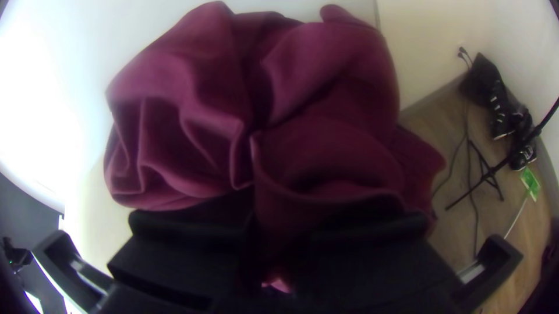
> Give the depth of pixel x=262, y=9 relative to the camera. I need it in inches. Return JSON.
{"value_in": 14.7}
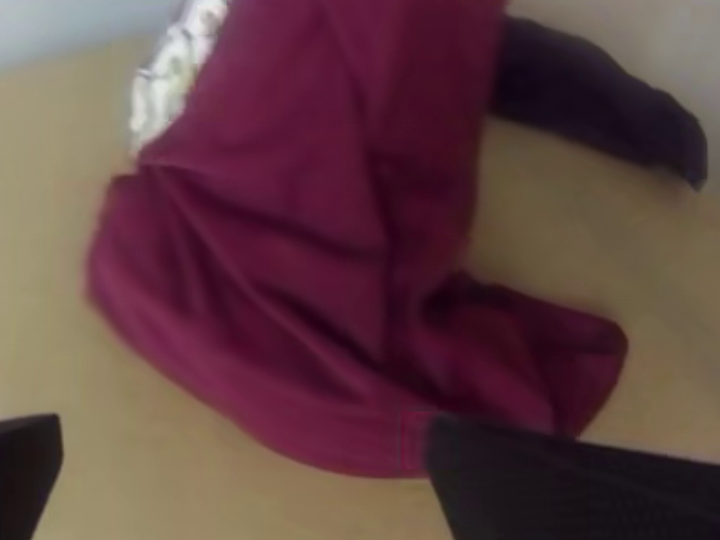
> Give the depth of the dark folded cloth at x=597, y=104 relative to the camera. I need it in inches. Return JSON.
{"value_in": 20.8}
